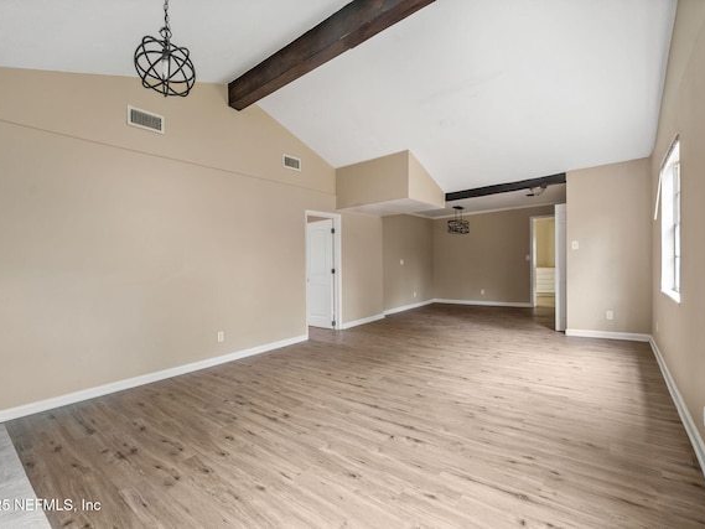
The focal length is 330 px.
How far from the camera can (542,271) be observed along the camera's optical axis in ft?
32.2

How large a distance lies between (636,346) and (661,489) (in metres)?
3.49

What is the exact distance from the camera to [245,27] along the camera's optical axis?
2.98 metres

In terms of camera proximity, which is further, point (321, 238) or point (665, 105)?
point (321, 238)

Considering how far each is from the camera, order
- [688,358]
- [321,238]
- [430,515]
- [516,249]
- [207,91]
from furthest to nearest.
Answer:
[516,249] > [321,238] > [207,91] > [688,358] > [430,515]

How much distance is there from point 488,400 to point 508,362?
1.24m

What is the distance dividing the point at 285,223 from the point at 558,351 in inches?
163

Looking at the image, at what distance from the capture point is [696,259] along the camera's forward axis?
2.03 metres

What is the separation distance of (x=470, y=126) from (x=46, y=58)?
430 centimetres

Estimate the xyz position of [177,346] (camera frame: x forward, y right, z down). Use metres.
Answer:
(3.76, -1.96, 0.92)

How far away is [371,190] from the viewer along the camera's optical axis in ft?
17.3

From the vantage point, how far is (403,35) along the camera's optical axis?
10.3 feet

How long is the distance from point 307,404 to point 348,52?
11.5ft

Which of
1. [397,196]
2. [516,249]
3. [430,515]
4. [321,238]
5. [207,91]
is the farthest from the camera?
[516,249]

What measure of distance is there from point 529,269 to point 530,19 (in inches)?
249

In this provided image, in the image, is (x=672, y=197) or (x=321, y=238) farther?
(x=321, y=238)

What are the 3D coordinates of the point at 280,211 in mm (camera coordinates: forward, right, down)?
(4849, -1047, -780)

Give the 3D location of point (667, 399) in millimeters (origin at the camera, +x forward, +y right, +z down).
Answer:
(2736, 2686, 1152)

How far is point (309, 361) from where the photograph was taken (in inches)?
163

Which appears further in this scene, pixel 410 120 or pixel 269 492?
pixel 410 120

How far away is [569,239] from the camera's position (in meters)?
5.01

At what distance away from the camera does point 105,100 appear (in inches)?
127

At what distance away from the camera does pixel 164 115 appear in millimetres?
3650
